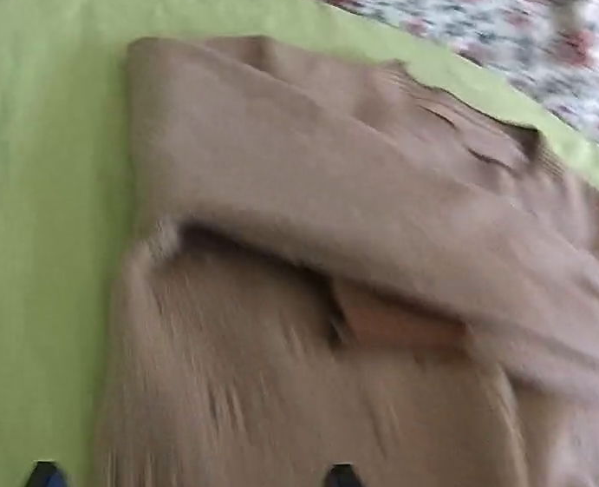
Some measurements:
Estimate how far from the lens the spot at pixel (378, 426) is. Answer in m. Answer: 0.198
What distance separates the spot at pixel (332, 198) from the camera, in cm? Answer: 24.8
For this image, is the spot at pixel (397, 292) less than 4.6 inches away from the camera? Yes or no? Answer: No.
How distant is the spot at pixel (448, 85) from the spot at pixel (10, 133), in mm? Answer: 369
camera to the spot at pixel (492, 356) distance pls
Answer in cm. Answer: 23.9
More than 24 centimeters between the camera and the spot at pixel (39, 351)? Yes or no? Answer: No.
